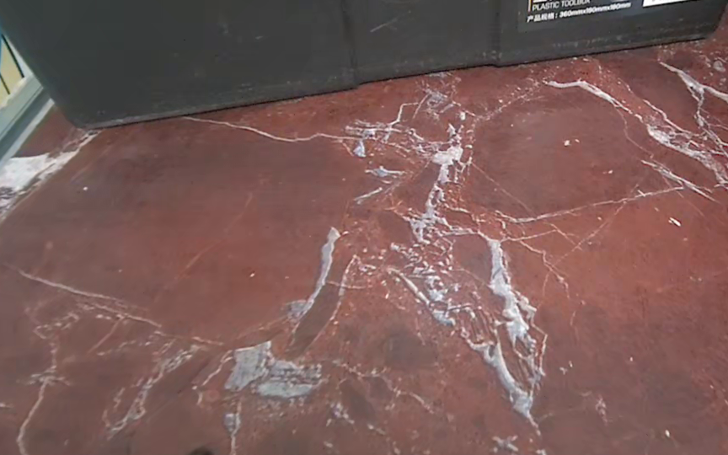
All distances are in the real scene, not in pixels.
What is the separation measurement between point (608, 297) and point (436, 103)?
0.404 feet

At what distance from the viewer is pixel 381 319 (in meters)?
0.214

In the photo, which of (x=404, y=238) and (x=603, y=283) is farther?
(x=404, y=238)

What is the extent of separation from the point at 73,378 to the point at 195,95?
0.389 feet

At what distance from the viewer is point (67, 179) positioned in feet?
0.922

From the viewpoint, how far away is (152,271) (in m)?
0.244

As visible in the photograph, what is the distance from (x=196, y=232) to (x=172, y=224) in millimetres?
12

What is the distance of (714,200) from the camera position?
0.705 ft

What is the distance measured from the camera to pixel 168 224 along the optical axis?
0.841ft

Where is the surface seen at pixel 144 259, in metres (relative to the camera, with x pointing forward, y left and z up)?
(0.248, 0.080, -0.009)

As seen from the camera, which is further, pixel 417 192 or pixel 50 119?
pixel 50 119

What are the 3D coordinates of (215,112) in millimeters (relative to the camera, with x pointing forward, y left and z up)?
(293, 68, 53)

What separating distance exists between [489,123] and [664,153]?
0.083 m

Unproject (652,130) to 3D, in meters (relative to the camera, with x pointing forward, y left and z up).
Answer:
(0.243, -0.136, 0.042)

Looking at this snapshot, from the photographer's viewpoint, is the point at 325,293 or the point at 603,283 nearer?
the point at 603,283

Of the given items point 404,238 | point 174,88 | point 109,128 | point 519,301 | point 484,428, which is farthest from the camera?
point 109,128

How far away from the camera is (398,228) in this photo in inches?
9.28

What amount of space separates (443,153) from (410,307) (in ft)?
0.241

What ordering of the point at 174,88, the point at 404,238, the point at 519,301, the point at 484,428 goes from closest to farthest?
the point at 484,428 < the point at 519,301 < the point at 404,238 < the point at 174,88

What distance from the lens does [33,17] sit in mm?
242

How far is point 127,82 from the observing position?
0.271 meters

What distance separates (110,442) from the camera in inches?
8.19

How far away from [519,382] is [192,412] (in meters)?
0.106
